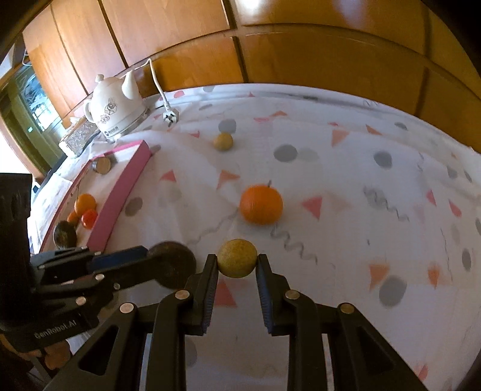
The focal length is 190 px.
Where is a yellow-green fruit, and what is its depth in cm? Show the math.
Location: (237, 258)
Edges: (216, 254), (256, 262)
Size in pixels = √((256 − 216)² + (262 − 254)²) = 41 px
Physical size ≈ 2.5 cm
Distance from the camera = focal length × physical size ÷ size in pixels = 190 × 2.5 ÷ 41 = 11.6 cm
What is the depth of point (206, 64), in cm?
33.0
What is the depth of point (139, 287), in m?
0.16
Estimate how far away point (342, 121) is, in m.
0.24
